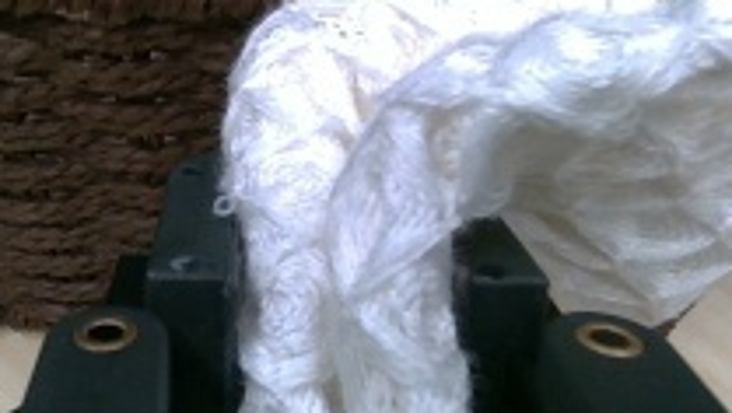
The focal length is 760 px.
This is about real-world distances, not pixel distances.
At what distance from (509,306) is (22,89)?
94 mm

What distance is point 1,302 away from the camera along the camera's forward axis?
0.620ft

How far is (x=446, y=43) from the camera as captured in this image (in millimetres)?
84

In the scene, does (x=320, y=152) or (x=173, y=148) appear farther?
(x=173, y=148)

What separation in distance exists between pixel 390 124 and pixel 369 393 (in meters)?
0.027

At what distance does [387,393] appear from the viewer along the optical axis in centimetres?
7.5

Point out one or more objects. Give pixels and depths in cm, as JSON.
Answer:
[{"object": "white cloth", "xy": [548, 106], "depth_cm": 7.5}]

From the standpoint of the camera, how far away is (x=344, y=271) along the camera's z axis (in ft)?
0.254

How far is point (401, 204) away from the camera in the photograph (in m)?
0.078

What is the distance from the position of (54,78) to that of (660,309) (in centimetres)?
10.0

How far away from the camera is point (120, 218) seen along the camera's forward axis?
162 mm

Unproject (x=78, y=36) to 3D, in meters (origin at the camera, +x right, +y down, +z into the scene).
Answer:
(-0.047, -0.028, 0.117)

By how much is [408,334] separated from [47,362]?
0.034 m

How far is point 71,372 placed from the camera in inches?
2.46

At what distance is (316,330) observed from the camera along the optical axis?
0.258 ft

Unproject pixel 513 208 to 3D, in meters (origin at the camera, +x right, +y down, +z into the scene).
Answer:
(0.016, 0.000, 0.092)

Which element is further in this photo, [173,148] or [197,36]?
[173,148]

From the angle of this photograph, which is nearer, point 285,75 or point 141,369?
point 141,369
